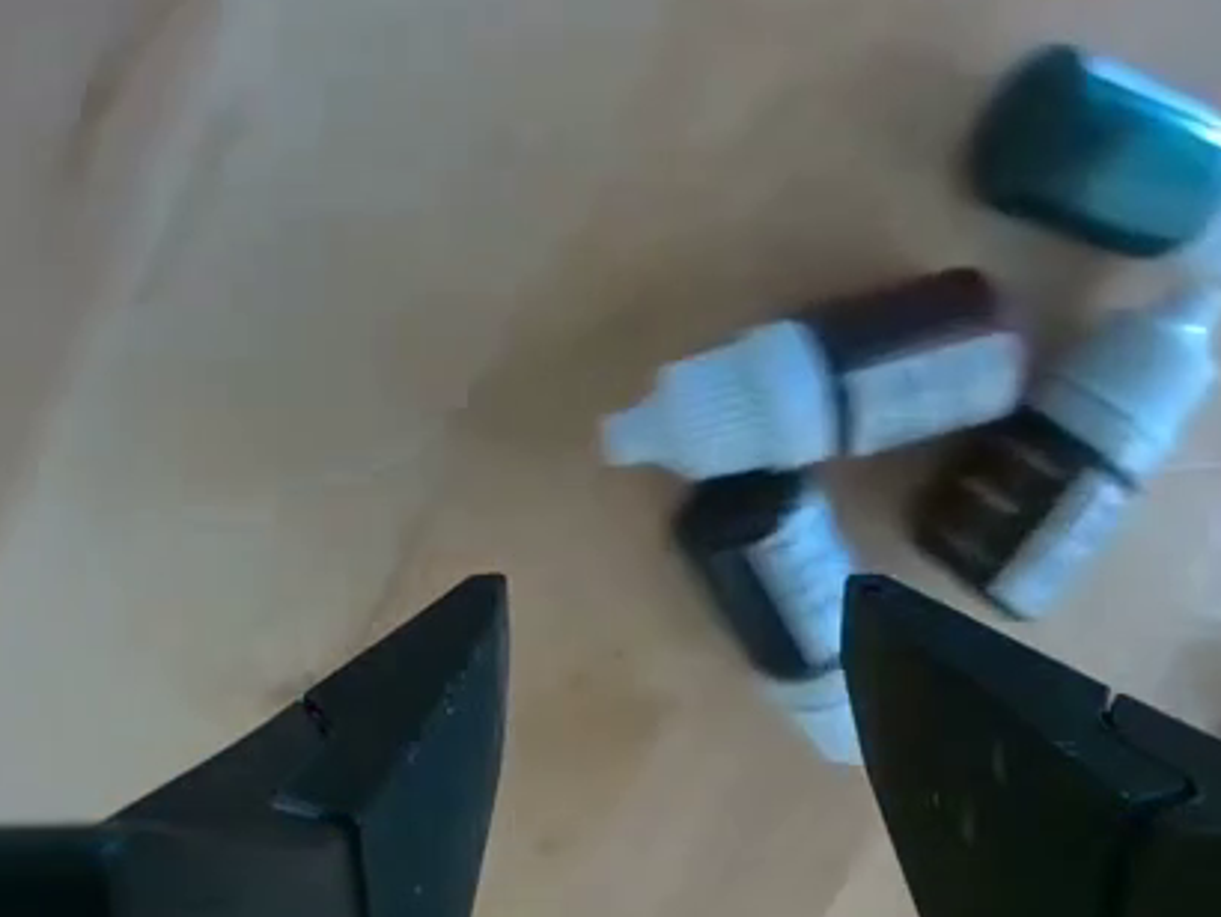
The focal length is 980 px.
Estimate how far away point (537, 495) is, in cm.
12.9
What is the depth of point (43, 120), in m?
0.106
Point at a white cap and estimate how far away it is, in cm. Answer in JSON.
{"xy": [734, 418], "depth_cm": 11.3}
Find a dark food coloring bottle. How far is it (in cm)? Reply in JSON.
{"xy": [891, 367], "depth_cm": 11.1}
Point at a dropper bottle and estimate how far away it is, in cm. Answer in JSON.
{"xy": [1017, 516], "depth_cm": 12.3}
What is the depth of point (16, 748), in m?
0.129
